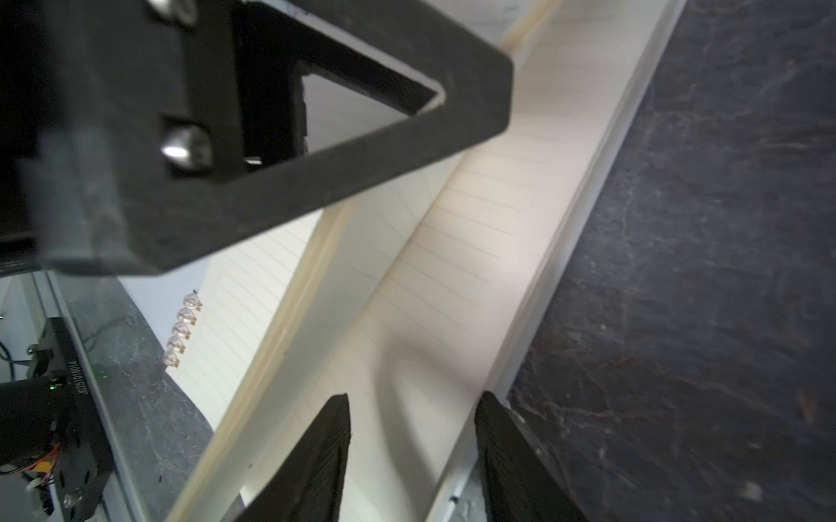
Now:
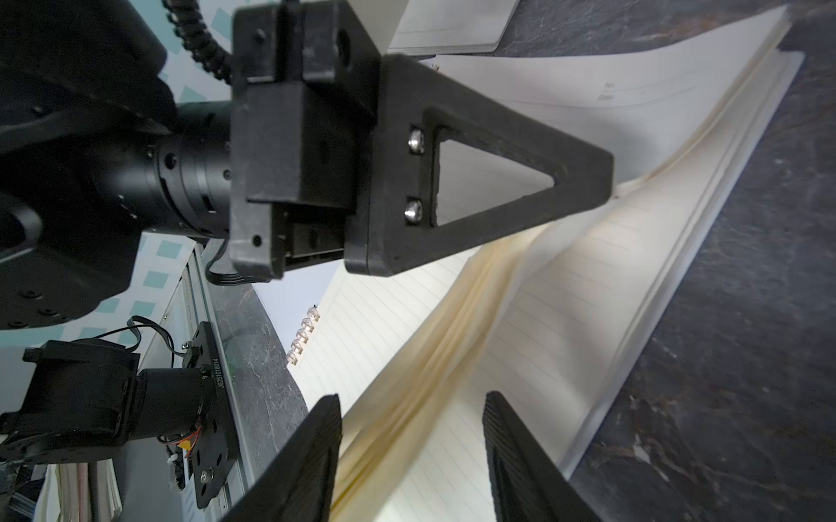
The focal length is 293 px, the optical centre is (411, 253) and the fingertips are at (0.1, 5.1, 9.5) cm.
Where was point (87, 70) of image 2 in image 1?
out of view
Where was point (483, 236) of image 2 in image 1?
[333, 191]
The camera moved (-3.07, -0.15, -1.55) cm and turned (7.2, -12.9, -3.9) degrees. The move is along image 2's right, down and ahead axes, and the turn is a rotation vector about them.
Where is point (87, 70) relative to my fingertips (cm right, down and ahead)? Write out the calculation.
Same point in image 1: out of view, so can't triangulate
Estimated depth ≈ 8.9 cm
Right of the camera ≈ -9.8 cm
Down from the camera ≈ -5.2 cm
Offset = (right, down, depth) - fingertips = (-9.8, -5.2, 8.9) - (0.1, 5.1, 9.5) = (-9.9, -10.3, -0.6) cm
Between the fingers? no
